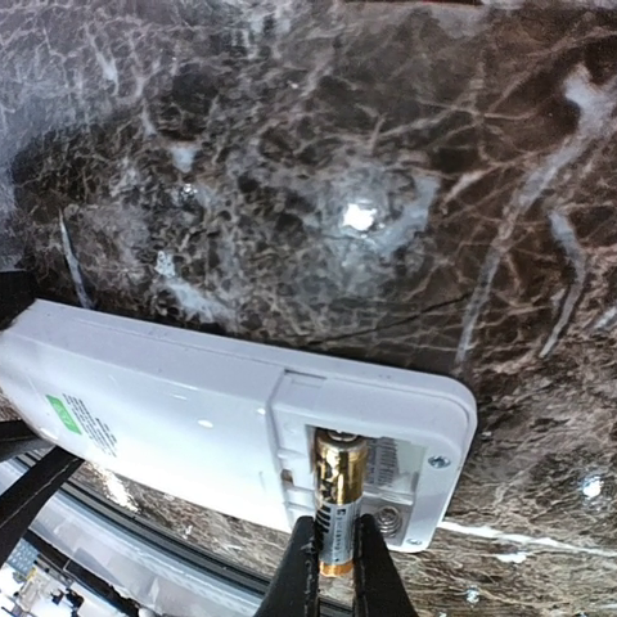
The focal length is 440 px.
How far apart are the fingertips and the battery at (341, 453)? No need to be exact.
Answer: About 3 centimeters
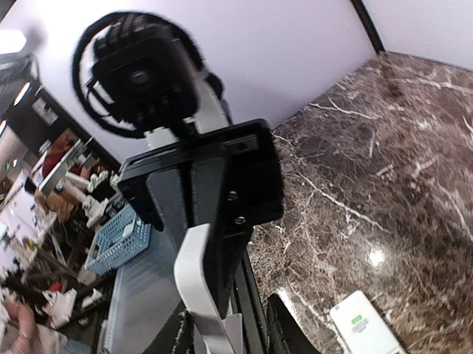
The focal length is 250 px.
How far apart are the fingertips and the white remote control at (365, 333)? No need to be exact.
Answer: About 27 centimeters
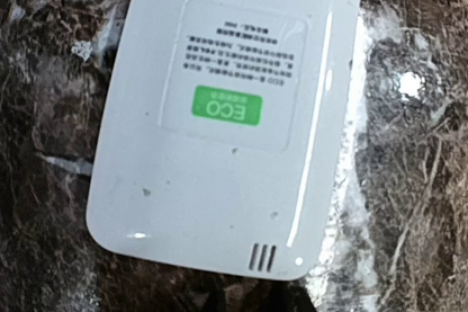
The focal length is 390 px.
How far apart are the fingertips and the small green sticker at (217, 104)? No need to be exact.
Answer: About 5 centimeters
